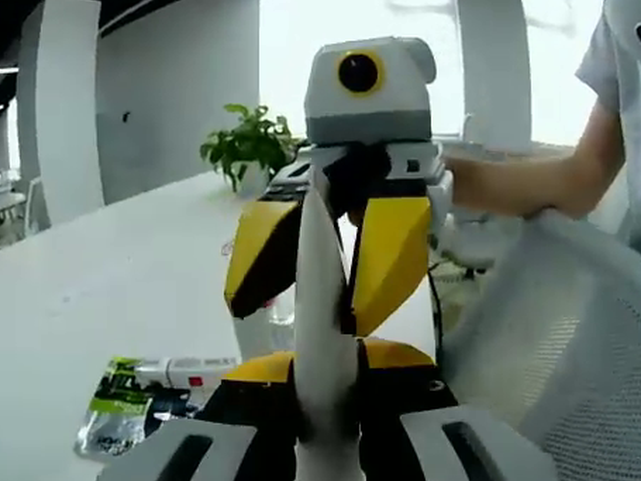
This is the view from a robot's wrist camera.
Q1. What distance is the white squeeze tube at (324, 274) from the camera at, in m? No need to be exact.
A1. Roughly 0.08 m from the viewpoint.

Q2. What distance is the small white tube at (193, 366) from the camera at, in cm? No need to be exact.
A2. Somewhere near 27 cm.

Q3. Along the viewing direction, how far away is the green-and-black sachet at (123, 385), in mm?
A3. 258 mm, roughly.

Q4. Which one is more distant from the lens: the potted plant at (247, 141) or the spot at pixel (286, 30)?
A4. The spot at pixel (286, 30) is the more distant one.

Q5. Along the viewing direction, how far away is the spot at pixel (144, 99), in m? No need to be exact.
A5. About 2.58 m from the camera.

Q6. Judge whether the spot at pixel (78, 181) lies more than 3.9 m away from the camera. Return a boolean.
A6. false

